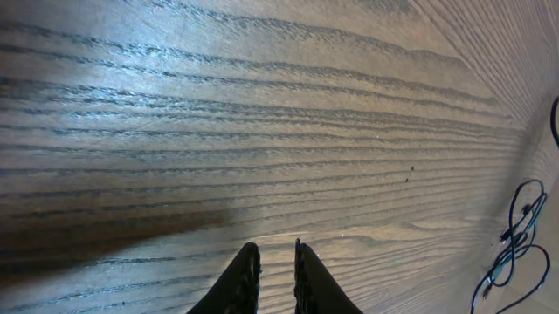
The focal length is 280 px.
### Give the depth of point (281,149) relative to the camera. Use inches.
4.4 in

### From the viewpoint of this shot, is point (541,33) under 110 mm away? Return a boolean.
false

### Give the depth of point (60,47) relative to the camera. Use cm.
6.3 cm

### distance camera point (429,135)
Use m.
0.192 m

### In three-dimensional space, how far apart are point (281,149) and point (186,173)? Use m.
0.039 m

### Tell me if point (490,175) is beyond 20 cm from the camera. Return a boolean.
true

